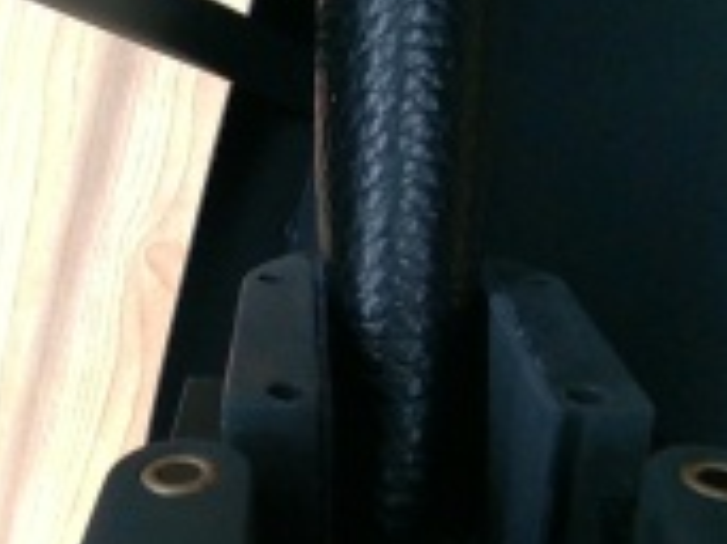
**Estimate the distance from the camera to the upright post at <401, 91>. (in millimetres) Digits only.**
103

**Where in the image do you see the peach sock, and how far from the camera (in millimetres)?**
not in view

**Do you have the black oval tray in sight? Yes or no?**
no

